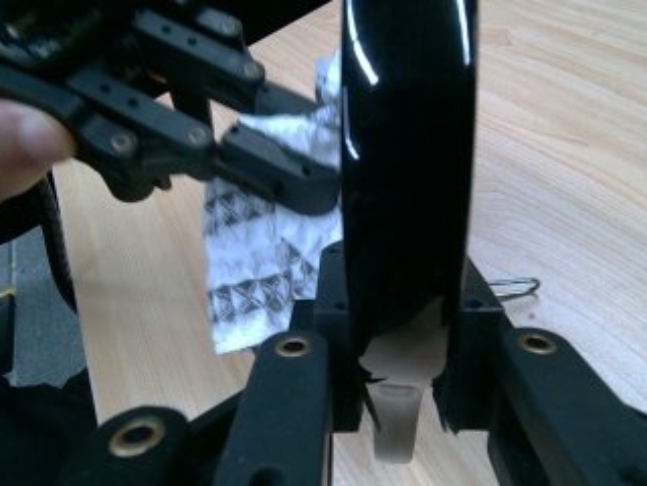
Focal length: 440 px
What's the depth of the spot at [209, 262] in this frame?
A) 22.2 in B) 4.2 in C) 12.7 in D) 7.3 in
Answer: D) 7.3 in
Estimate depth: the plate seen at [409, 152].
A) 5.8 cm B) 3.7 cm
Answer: A) 5.8 cm
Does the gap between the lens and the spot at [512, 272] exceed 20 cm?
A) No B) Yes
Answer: B) Yes
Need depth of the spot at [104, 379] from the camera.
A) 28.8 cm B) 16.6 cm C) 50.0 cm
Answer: A) 28.8 cm
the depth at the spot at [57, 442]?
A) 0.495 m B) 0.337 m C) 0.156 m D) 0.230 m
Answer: B) 0.337 m
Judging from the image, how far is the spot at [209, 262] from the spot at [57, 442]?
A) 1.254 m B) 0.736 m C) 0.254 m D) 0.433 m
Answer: C) 0.254 m
